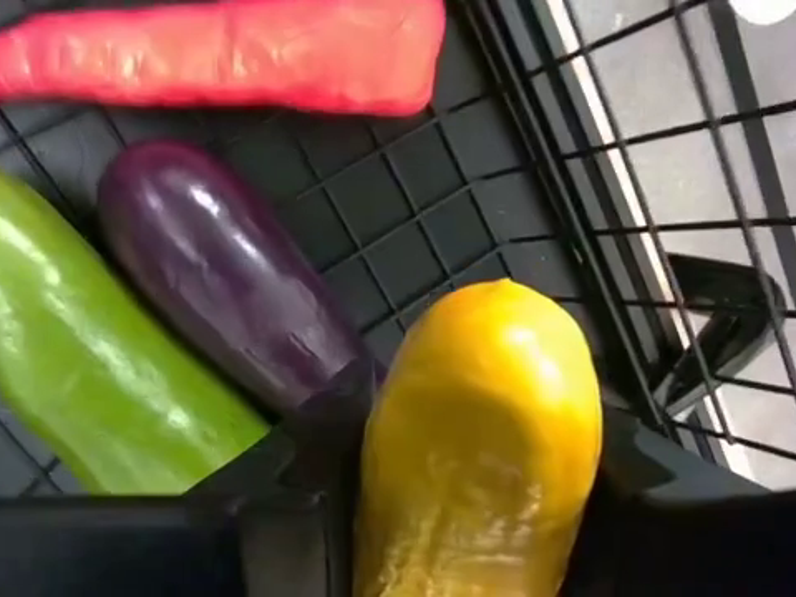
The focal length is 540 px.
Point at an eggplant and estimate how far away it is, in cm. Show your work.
Pixel: (201, 247)
Edges: (168, 321), (279, 226)
Apparent span = sqrt((279 - 168)**2 + (321 - 226)**2) = 146 px
Physical span ~ 4.2 cm
Depth = focal length * physical span / apparent span = 540 * 4.2 / 146 = 15.5 cm
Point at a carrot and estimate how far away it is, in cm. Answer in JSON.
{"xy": [309, 55], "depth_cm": 15.6}
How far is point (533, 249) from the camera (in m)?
0.23
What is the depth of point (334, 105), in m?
0.16
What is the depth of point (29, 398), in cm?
13.6
